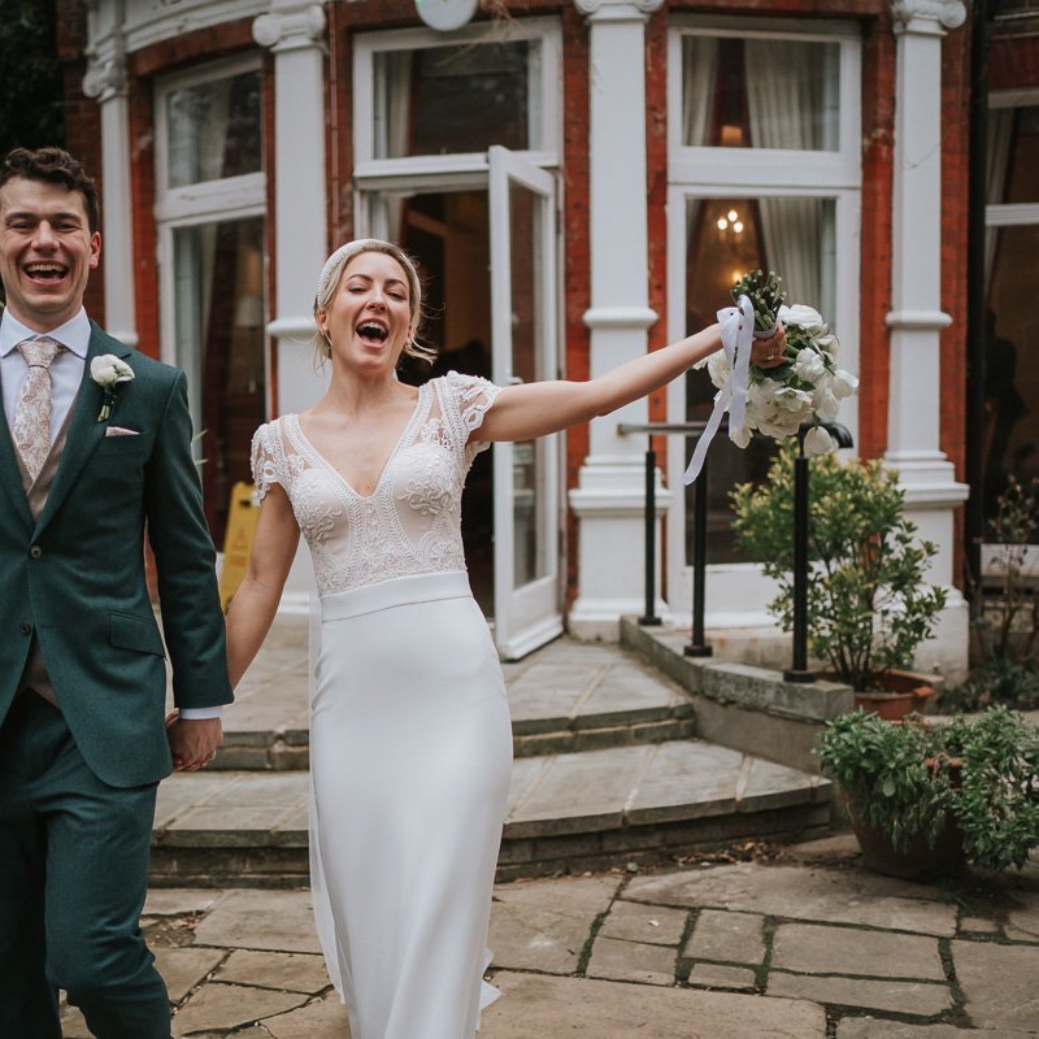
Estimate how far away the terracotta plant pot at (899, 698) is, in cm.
585.5
